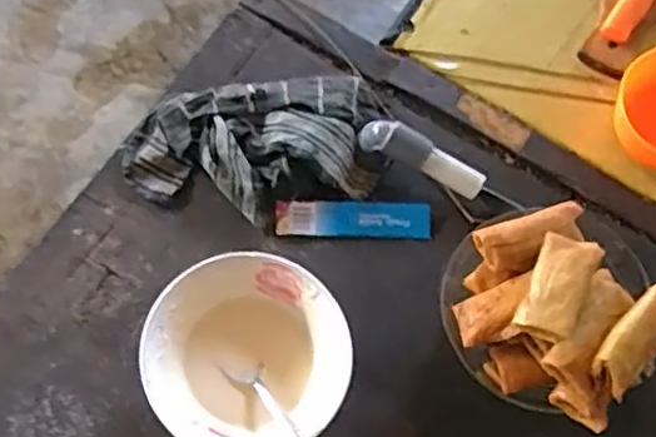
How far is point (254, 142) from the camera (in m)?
0.623
